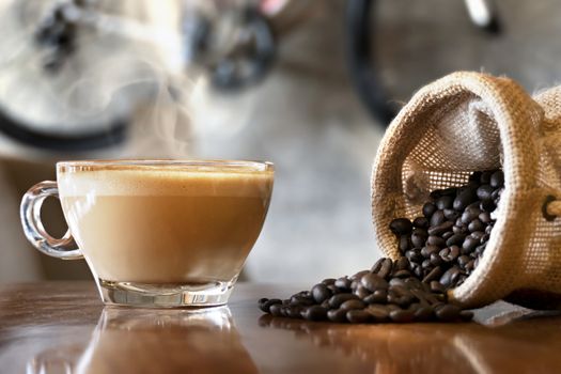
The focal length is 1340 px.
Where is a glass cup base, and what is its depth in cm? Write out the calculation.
Position in the image: (165, 294)
Endpoints: (100, 294), (231, 292)
Apparent size = sqrt((231 - 100)^2 + (294 - 292)^2) = 131 px
Physical size: about 5.8 cm
Depth = focal length * physical size / apparent size = 1340 * 5.8 / 131 = 59.3 cm
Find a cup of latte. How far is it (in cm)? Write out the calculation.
Position in the image: (155, 227)
Endpoints: (22, 222), (260, 229)
Apparent size = sqrt((260 - 22)^2 + (229 - 222)^2) = 238 px
Physical size: about 10.5 cm
Depth = focal length * physical size / apparent size = 1340 * 10.5 / 238 = 59.1 cm
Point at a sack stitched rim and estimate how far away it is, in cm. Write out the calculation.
Position in the image: (514, 166)
Endpoints: (452, 298), (469, 72)
Apparent size = sqrt((469 - 452)^2 + (298 - 72)^2) = 227 px
Physical size: about 9.9 cm
Depth = focal length * physical size / apparent size = 1340 * 9.9 / 227 = 58.4 cm
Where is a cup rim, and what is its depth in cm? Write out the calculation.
Position in the image: (168, 165)
Endpoints: (57, 165), (273, 165)
Apparent size = 273 - 57 = 216 px
Physical size: about 9.6 cm
Depth = focal length * physical size / apparent size = 1340 * 9.6 / 216 = 59.6 cm
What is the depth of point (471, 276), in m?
0.57
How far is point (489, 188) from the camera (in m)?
0.60
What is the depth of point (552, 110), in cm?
61.8
